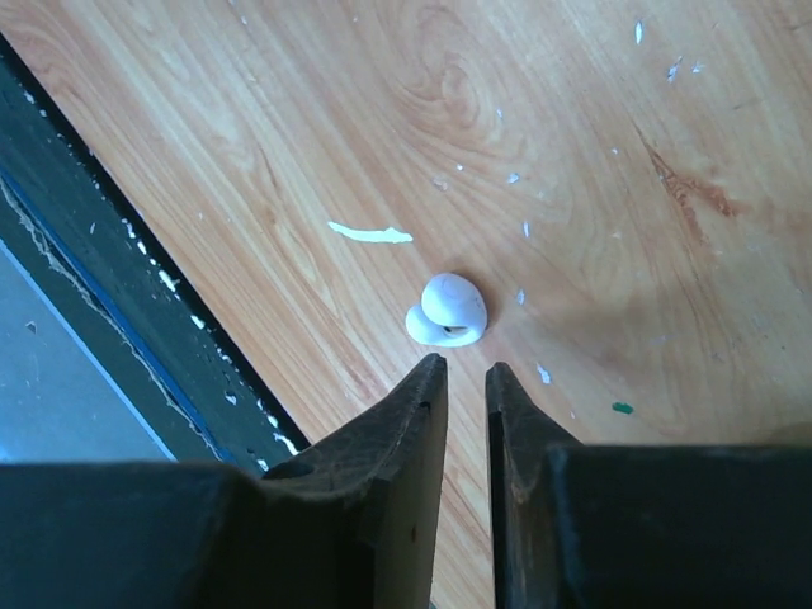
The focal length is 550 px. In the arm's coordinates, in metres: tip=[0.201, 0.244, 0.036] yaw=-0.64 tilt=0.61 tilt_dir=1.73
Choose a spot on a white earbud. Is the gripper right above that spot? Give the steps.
White earbud: pixel (447, 312)
Going straight down, the gripper lands at: (501, 329)
Offset right in the picture ≈ -0.012 m
Offset up in the picture ≈ 0.009 m
Picture right, in the arm's axes = (cos(yaw), sin(yaw)) = (cos(-0.64), sin(-0.64)) = (0.802, -0.597)
Picture up, in the arm's axes = (-sin(yaw), cos(yaw)) = (0.597, 0.802)
Move = offset right × picture right + offset up × picture up = -0.012 × (0.802, -0.597) + 0.009 × (0.597, 0.802) = (-0.004, 0.014) m
Target = tip + move = (0.201, 0.244) + (-0.004, 0.014) = (0.197, 0.258) m
Distance to move = √((-0.004)² + 0.014²) = 0.015 m
Lined up (within 0.02 m)? 0.015 < 0.02, so yes
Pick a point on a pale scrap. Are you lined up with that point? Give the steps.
Pale scrap: pixel (371, 234)
Going straight down, the gripper lands at: (501, 329)
Offset right in the picture ≈ -0.047 m
Offset up in the picture ≈ 0.024 m
Picture right, in the arm's axes = (cos(yaw), sin(yaw)) = (cos(-0.64), sin(-0.64)) = (0.802, -0.597)
Picture up, in the arm's axes = (-sin(yaw), cos(yaw)) = (0.597, 0.802)
Move = offset right × picture right + offset up × picture up = -0.047 × (0.802, -0.597) + 0.024 × (0.597, 0.802) = (-0.023, 0.047) m
Target = tip + move = (0.201, 0.244) + (-0.023, 0.047) = (0.178, 0.291) m
Distance to move = √((-0.023)² + 0.047²) = 0.052 m
Lined up (within 0.02 m)? 0.052 ≥ 0.02, so no
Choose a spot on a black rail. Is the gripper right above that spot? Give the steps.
Black rail: pixel (95, 292)
Going straight down, the gripper lands at: (501, 329)
Offset right in the picture ≈ -0.241 m
Offset up in the picture ≈ -0.038 m, after correcting for the viewing angle (in raw pixels, the point is above the landing spot)
Picture right, in the arm's axes = (cos(yaw), sin(yaw)) = (cos(-0.64), sin(-0.64)) = (0.802, -0.597)
Picture up, in the arm's axes = (-sin(yaw), cos(yaw)) = (0.597, 0.802)
Move = offset right × picture right + offset up × picture up = -0.241 × (0.802, -0.597) + (-0.038) × (0.597, 0.802) = (-0.216, 0.113) m
Target = tip + move = (0.201, 0.244) + (-0.216, 0.113) = (-0.015, 0.357) m
Distance to move = √((-0.216)² + 0.113²) = 0.244 m
Lined up (within 0.02 m)? 0.244 ≥ 0.02, so no
